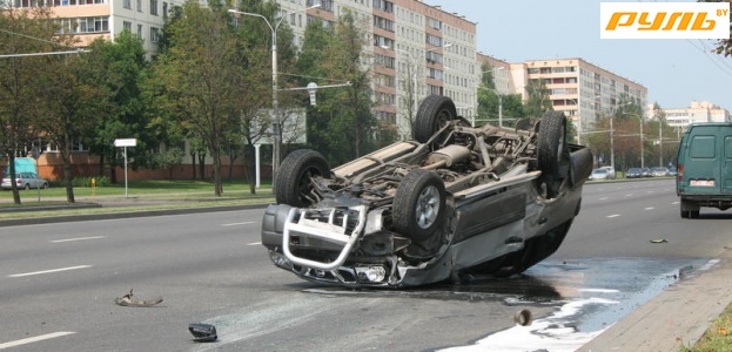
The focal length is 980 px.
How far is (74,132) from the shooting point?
43.9 meters

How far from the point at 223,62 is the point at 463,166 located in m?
39.6

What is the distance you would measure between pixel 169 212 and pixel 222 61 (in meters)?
20.1

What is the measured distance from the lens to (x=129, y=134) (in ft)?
250

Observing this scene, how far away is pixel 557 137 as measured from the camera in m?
11.0

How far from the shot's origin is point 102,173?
7712 cm

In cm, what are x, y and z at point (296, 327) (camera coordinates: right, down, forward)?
(-56, 123, 794)

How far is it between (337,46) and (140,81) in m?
16.9

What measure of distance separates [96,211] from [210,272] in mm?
18420

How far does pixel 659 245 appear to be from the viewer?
53.6 ft

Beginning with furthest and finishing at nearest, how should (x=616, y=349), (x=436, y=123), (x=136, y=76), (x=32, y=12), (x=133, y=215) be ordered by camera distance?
(x=136, y=76)
(x=32, y=12)
(x=133, y=215)
(x=436, y=123)
(x=616, y=349)

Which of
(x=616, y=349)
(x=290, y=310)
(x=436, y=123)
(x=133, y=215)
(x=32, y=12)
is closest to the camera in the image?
(x=616, y=349)

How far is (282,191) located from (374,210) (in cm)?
117

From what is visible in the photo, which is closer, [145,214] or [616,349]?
[616,349]

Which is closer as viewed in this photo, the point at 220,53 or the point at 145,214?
the point at 145,214

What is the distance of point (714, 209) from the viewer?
95.2 feet

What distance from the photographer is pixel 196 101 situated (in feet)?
163

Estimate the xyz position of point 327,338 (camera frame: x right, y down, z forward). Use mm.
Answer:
(-295, 1237, 7469)

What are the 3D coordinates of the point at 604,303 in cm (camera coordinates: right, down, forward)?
(227, 122, 937)

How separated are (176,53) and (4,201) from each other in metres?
11.3

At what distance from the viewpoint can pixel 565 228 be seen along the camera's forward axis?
1203 cm

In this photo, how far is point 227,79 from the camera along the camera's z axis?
1951 inches

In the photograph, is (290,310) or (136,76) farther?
(136,76)
